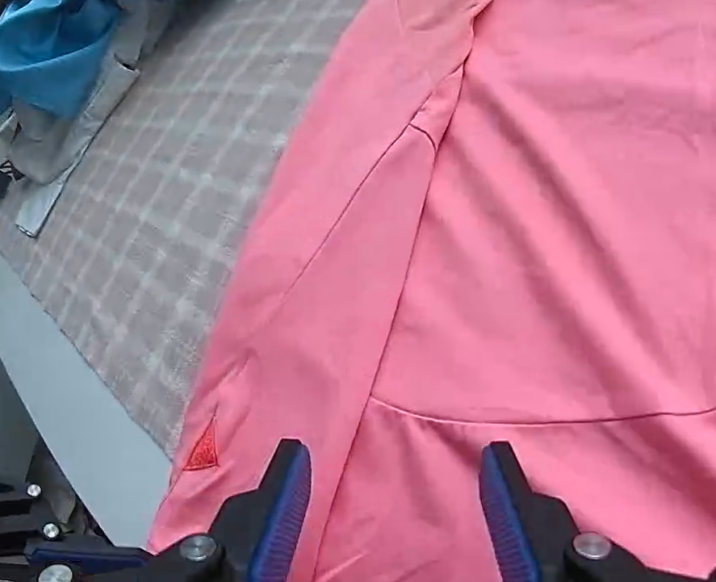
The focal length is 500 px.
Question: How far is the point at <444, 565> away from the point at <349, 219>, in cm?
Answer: 16.8cm

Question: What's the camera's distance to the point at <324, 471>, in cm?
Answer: 20.5cm

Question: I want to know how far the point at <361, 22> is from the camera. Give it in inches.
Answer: 12.7in

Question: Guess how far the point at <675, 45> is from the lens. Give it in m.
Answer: 0.203m

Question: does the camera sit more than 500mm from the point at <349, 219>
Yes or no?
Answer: no

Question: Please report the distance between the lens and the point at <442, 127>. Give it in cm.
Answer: 24.8cm

